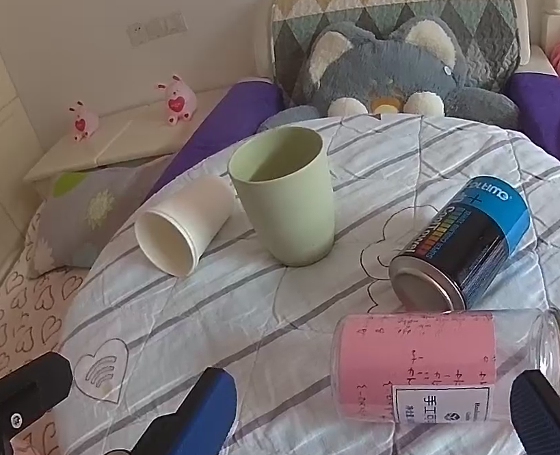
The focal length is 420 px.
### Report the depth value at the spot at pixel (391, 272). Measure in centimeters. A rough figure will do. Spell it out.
Twenty-nine centimetres

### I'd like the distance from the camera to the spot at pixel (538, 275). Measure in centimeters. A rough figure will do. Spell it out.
Twenty-nine centimetres

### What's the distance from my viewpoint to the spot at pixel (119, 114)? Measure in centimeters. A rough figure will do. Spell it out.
One hundred sixty-six centimetres

